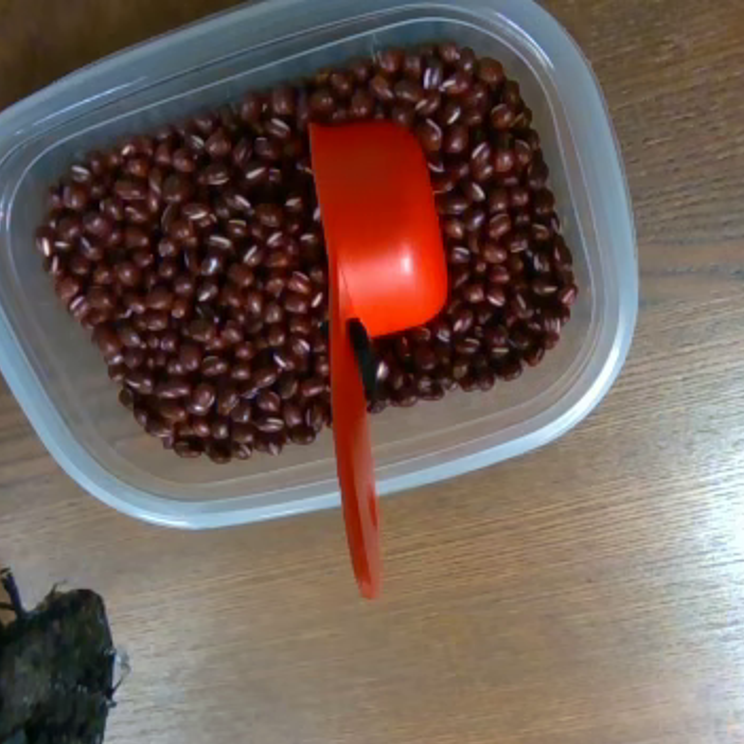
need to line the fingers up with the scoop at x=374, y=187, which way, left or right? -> left
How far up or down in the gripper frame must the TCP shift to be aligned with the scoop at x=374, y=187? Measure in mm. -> up 44
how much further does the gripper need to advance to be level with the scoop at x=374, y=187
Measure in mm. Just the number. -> 99
